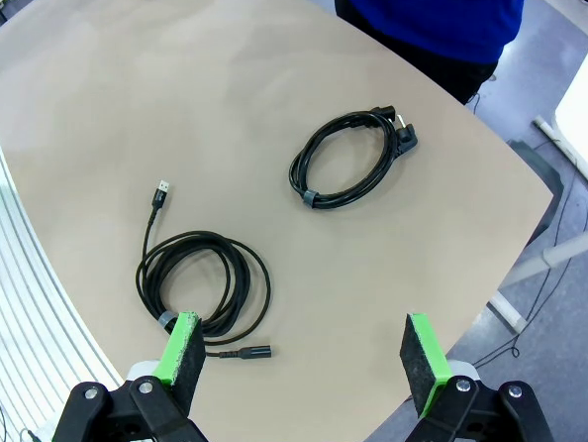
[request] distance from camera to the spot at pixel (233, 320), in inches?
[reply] 14.7 inches.
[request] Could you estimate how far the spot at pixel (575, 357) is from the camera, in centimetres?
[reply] 113.3 centimetres.
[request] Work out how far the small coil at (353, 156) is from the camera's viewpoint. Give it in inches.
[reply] 17.9 inches.
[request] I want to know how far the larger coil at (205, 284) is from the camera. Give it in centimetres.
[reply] 39.7 centimetres.
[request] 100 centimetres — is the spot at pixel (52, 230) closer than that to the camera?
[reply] Yes.
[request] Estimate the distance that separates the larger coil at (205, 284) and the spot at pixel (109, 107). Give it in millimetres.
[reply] 328 millimetres.
